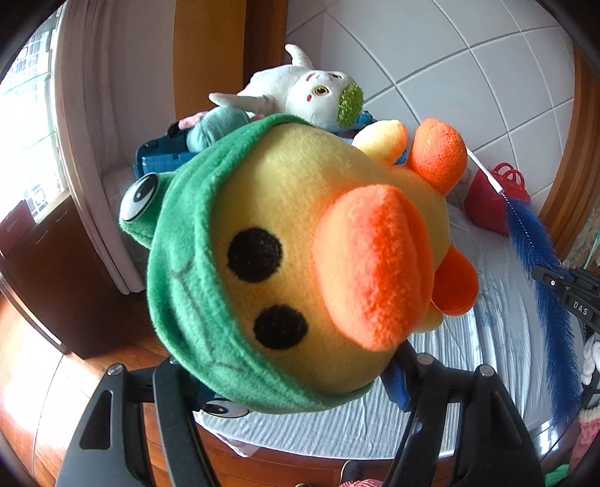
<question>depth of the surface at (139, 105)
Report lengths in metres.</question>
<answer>0.823 m.</answer>
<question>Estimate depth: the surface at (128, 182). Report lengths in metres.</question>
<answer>Somewhere near 0.911 m.</answer>
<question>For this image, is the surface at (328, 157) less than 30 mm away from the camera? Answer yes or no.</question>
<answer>No.</answer>
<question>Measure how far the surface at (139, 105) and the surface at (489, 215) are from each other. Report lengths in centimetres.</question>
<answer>Close to 176.2 cm.</answer>
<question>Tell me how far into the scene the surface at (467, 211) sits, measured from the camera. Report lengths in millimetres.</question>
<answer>Roughly 775 mm.</answer>
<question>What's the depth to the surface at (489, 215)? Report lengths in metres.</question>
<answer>Roughly 0.682 m from the viewpoint.</answer>
